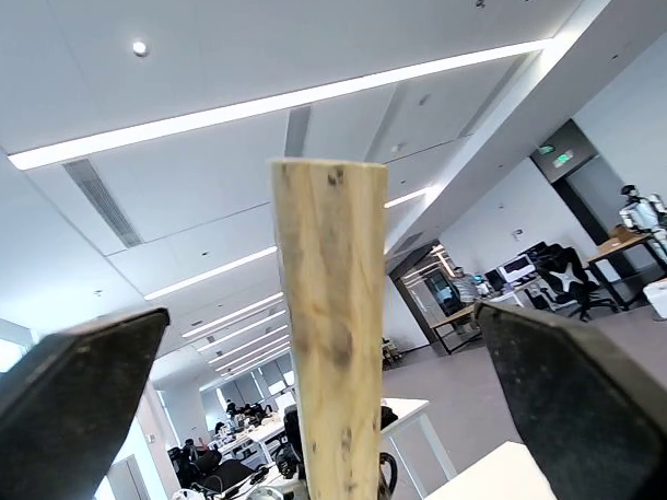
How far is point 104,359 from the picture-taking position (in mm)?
71

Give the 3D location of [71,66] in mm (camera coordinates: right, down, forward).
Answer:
(-1143, -800, 1502)

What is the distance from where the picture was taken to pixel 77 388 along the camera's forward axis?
6.2cm

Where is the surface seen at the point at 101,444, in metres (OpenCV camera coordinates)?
(-0.047, 0.039, 0.064)

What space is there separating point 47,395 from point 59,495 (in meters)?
0.017

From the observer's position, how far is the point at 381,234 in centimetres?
7.2

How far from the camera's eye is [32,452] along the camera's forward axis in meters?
0.047

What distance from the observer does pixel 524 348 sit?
0.071 metres

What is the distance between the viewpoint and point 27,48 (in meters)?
1.369

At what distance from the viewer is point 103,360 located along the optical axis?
0.070 m

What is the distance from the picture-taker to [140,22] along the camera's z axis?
1.502 meters

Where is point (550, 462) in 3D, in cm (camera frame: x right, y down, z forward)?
(4.2, 4.1, 6.1)

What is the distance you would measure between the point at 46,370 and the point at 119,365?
0.86 inches

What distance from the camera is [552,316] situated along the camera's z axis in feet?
0.238

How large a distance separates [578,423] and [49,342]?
9.3cm
